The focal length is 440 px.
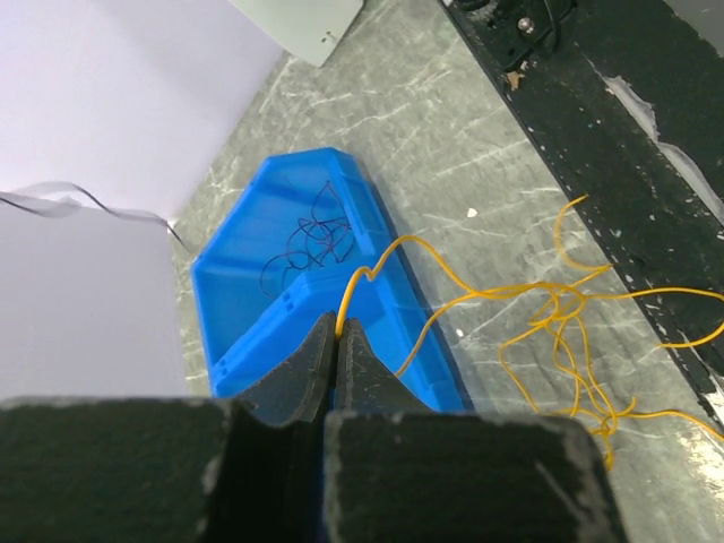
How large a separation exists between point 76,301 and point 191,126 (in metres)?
0.37

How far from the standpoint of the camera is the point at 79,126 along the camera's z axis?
717 mm

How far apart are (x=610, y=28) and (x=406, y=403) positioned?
1.173 feet

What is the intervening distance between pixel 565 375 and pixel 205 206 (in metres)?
0.69

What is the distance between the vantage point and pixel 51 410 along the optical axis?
0.04 meters

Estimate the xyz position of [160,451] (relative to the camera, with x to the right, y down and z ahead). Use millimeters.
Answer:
(-15, 13, 32)

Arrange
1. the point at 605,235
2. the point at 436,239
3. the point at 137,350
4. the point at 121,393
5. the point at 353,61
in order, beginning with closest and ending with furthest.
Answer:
the point at 605,235, the point at 436,239, the point at 353,61, the point at 121,393, the point at 137,350

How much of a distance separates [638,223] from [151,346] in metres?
0.78

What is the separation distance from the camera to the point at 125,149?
783 mm

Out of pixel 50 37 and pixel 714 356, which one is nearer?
pixel 714 356

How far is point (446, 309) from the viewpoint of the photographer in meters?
0.40

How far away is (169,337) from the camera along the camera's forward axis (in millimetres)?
835

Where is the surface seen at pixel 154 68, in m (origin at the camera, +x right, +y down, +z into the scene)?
(-0.317, -0.317, 0.675)

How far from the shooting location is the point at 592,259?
31.6cm

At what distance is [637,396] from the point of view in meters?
0.29

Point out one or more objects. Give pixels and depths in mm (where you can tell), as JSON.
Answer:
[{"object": "thin orange-yellow wire", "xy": [562, 308]}, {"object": "blue plastic three-compartment bin", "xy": [255, 232], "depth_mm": 522}, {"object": "grey-green marbled desk", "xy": [475, 136], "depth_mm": 399}]

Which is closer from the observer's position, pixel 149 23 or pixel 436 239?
pixel 436 239

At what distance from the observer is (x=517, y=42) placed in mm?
366
